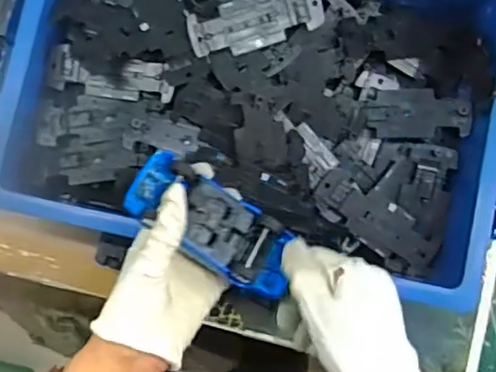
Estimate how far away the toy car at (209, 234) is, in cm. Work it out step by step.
Edge pixels: (135, 175), (288, 285)
Physical span ≈ 13.5 cm
Span in the image = √((288 - 135)² + (285 - 175)²) = 188 px
Focal length ≈ 590 px
Distance = focal length · physical span / span in the image = 590 · 13.5 / 188 = 42.4 cm
